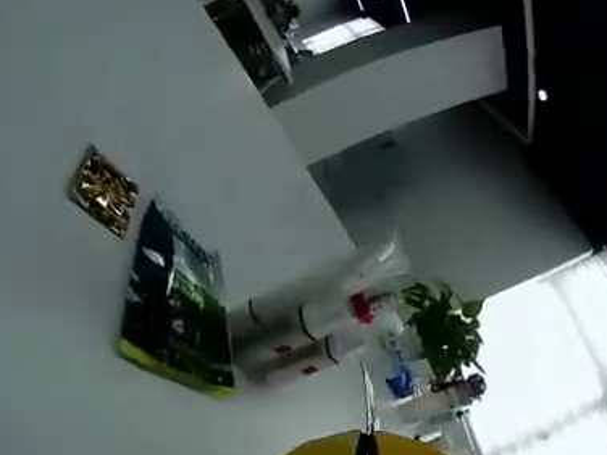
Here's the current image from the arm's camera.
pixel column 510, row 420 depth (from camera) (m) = 1.740
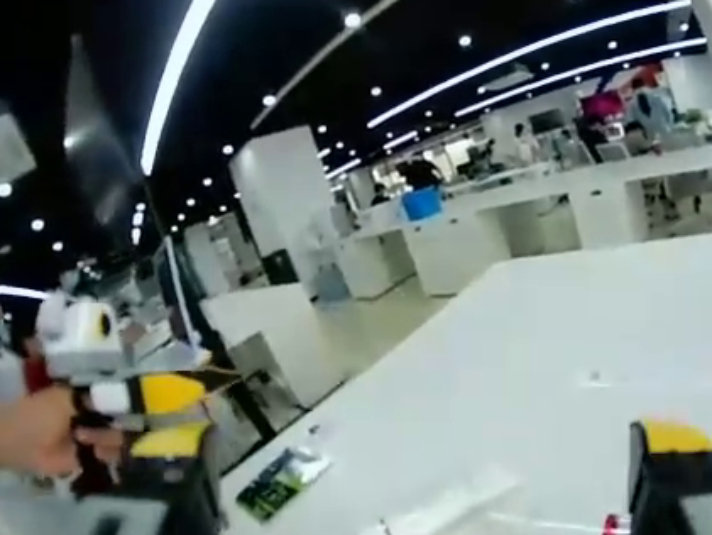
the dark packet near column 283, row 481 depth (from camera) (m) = 0.484
